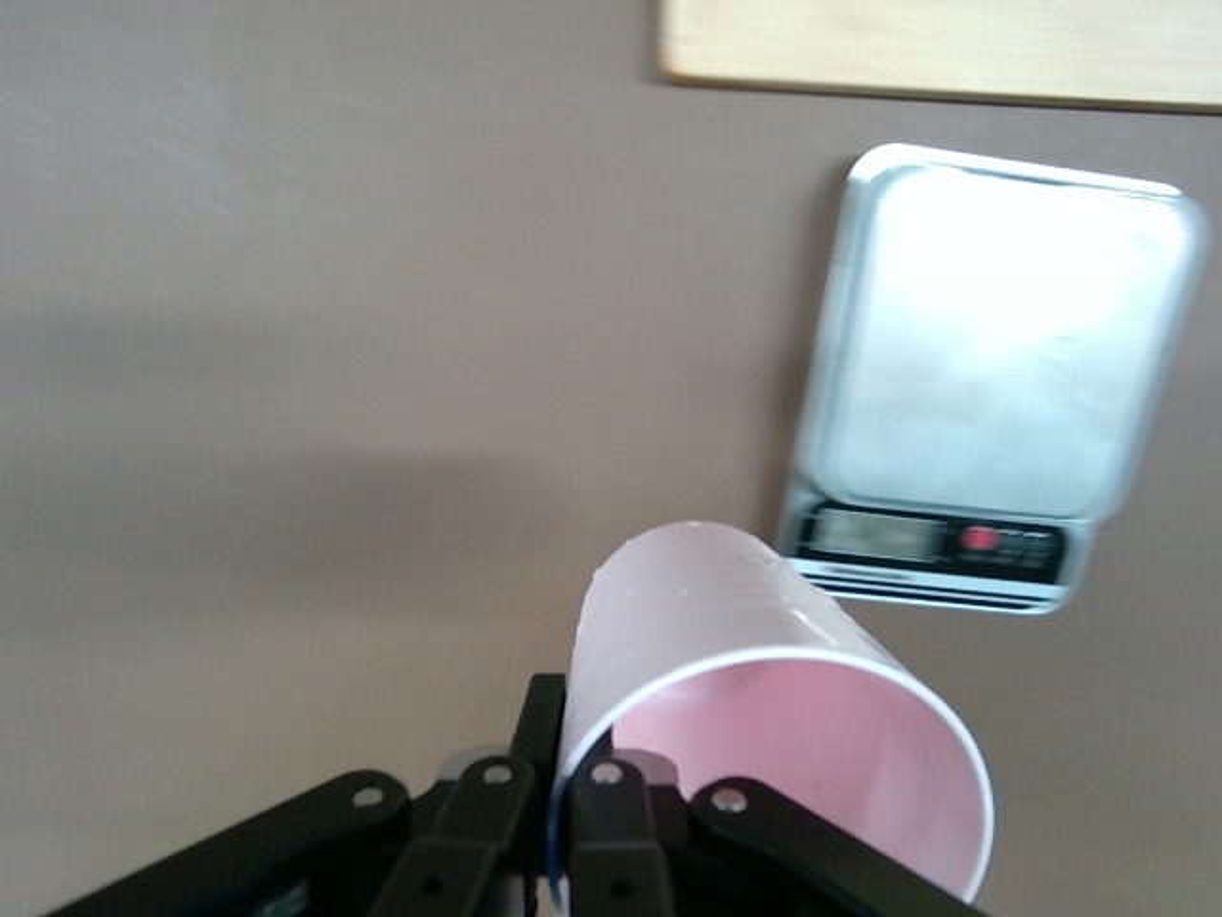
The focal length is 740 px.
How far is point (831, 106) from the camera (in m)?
0.317
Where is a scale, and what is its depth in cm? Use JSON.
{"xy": [1007, 297], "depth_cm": 30.4}
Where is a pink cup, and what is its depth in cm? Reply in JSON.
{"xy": [715, 663], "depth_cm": 12.0}
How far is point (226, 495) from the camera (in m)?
0.357
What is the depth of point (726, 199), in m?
0.327
